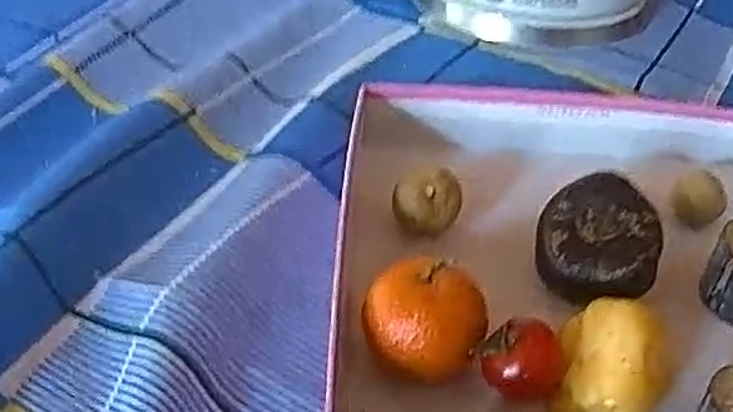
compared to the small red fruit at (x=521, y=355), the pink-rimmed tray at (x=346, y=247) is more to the left in this shot.
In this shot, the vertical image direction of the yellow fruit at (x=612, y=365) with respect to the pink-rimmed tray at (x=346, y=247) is down.
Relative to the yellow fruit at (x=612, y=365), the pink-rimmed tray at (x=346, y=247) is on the left in the image.
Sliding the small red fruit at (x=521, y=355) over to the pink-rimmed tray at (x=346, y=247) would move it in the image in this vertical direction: up.
